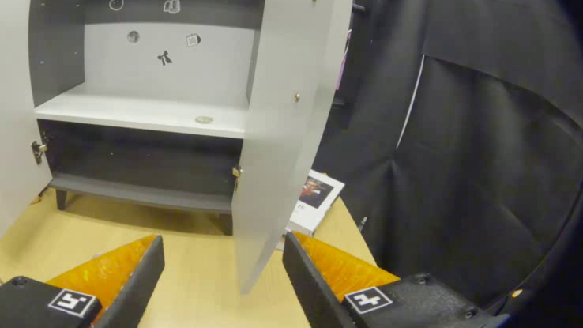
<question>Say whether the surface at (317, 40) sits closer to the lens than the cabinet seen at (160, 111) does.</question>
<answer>yes</answer>
